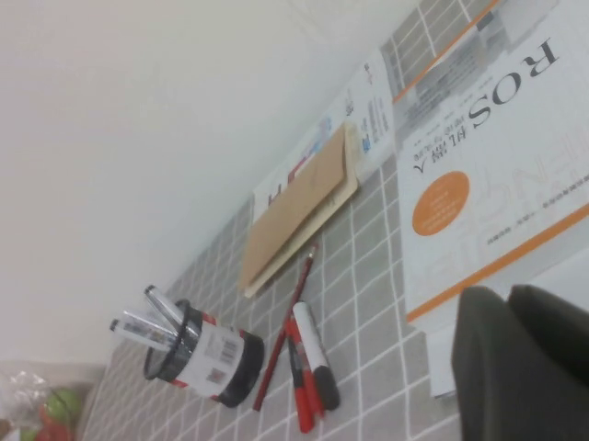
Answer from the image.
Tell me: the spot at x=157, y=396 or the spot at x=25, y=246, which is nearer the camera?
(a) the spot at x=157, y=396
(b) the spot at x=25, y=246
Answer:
a
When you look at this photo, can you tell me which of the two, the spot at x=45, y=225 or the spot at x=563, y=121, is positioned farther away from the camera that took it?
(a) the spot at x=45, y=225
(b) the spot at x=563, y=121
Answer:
a
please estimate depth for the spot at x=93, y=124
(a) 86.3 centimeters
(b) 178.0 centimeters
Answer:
a
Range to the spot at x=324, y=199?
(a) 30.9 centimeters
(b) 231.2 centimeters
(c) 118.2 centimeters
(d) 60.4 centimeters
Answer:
d
